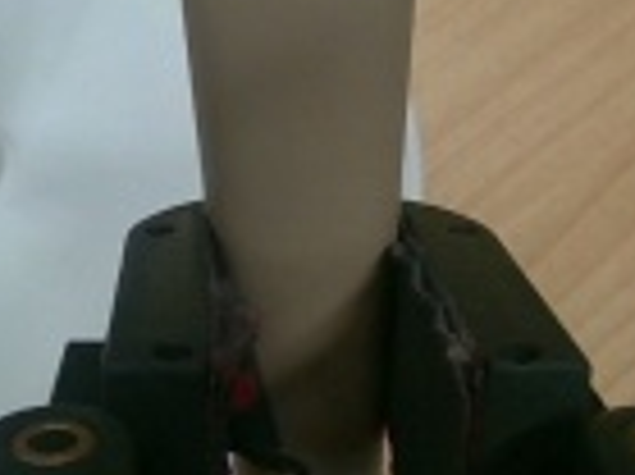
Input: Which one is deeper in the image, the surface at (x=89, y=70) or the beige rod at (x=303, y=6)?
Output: The surface at (x=89, y=70).
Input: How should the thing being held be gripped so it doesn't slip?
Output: Keep steady, even pressure on both of its sides and move it slowly.
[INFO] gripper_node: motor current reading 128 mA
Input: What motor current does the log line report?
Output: The log line reports a motor current of 128 mA.
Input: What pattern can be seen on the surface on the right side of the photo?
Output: It has diagonal wood-grain streaks.
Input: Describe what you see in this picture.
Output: Two dark gripper jaws are closed around a smooth beige object, with a pale white surface on the left and a wood-grain surface on the right.
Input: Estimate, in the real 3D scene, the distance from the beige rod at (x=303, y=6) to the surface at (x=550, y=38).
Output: 0.192 meters.
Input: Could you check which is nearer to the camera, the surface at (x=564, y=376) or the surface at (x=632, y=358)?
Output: The surface at (x=564, y=376).
